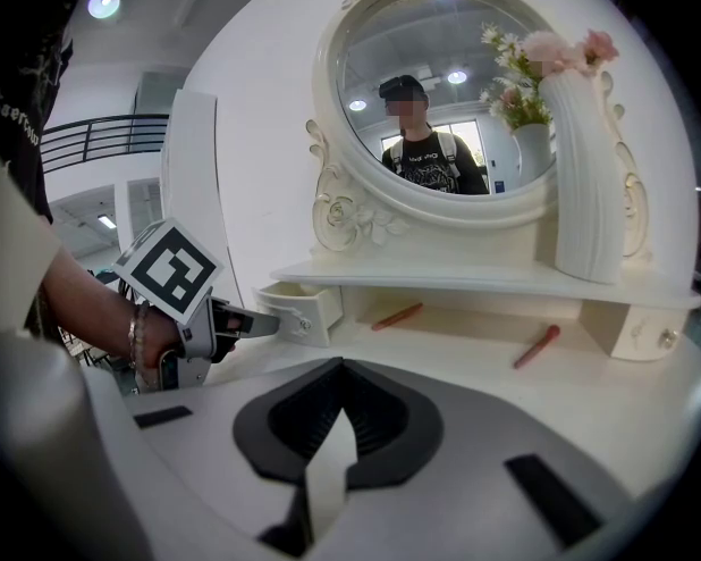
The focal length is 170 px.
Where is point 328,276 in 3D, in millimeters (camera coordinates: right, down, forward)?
(-31, -5, 237)

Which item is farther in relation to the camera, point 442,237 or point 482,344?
point 442,237

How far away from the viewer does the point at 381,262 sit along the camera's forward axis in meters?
0.310

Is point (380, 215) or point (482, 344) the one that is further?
point (380, 215)

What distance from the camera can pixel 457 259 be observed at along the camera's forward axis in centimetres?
24.6

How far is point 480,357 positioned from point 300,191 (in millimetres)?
486

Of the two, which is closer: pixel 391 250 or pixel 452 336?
pixel 452 336

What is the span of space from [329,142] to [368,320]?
1.146ft

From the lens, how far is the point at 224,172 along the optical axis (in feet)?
2.060

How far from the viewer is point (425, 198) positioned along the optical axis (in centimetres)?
23.2

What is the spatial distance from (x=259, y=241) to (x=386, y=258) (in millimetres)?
497

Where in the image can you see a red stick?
(534, 346)

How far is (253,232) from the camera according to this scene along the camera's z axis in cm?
59.2

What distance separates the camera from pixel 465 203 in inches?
8.06

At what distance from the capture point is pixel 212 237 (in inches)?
28.35

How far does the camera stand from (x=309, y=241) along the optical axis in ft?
1.422

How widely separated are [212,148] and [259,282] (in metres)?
0.790

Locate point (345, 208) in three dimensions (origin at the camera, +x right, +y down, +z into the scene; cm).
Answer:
(-1.0, -13.6, 30.8)
